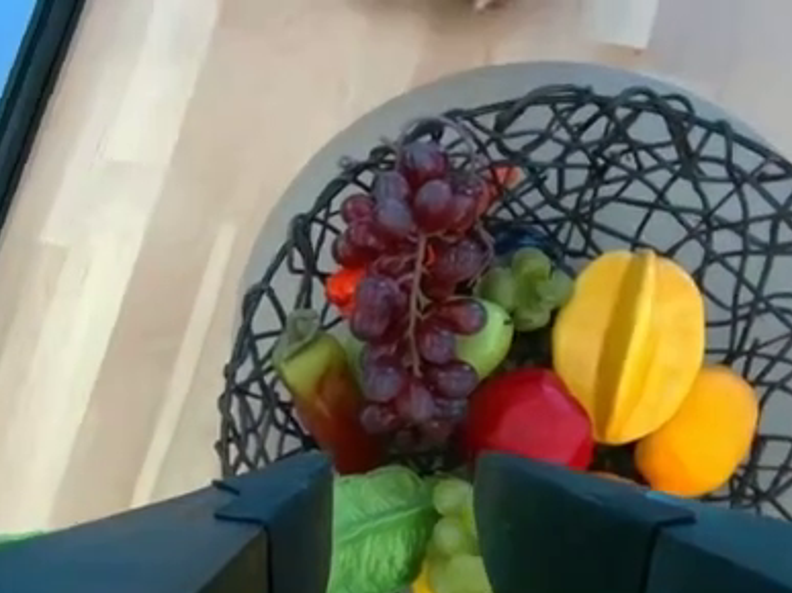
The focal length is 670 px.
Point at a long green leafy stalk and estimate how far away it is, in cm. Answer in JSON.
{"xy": [371, 536], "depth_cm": 27.5}
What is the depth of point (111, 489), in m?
0.403
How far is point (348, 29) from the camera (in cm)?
44.5
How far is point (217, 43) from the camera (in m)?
0.452
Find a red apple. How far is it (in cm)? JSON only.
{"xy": [524, 416], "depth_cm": 32.3}
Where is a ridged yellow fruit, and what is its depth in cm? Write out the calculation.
Position in the image: (627, 342)
Opposite edges: (629, 252), (629, 442)
Size in pixels = 442 - 252 = 190 px
Physical size ≈ 10.0 cm
Depth = focal length × physical size / size in pixels = 670 × 10.0 / 190 = 35.3 cm
